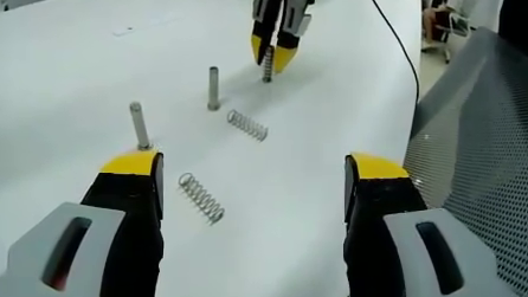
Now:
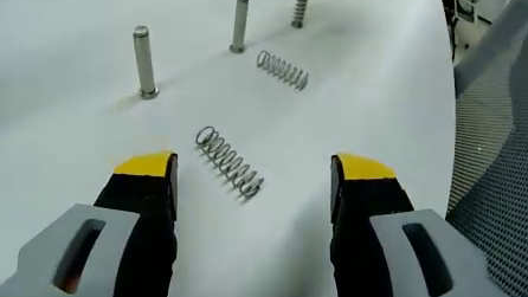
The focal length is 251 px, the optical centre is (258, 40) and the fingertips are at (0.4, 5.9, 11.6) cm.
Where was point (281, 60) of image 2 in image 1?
[246, 118]
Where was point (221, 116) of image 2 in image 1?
[198, 164]
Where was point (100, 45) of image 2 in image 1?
[98, 101]
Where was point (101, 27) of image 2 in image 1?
[97, 83]
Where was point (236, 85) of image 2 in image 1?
[211, 139]
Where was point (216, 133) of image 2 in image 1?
[193, 177]
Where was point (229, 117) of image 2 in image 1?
[204, 165]
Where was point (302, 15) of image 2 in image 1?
[270, 72]
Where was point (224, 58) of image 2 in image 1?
[203, 114]
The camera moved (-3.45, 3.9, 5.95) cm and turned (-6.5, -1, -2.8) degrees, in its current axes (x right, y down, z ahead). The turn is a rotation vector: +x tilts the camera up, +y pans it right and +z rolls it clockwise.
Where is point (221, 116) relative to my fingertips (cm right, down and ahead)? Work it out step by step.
In image 1: (198, 164)
Lens distortion: too large to triangulate
Depth ≈ 18.1 cm
Right of the camera ≈ -2.8 cm
Down from the camera ≈ 5.8 cm
From the fingertips = (right, down, depth) - fingertips = (-2.8, 5.8, 18.1) - (0.4, 5.9, 11.6) = (-3.2, -0.1, 6.5) cm
Between the fingers? no
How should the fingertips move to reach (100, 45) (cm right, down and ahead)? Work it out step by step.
In image 1: (98, 101)
Lens distortion: too large to triangulate
Depth ≈ 23.6 cm
Right of the camera ≈ -17.4 cm
Down from the camera ≈ 0.6 cm
From the fingertips = (right, down, depth) - fingertips = (-17.4, 0.6, 23.6) - (0.4, 5.9, 11.6) = (-17.8, -5.3, 12.0) cm
Between the fingers? no
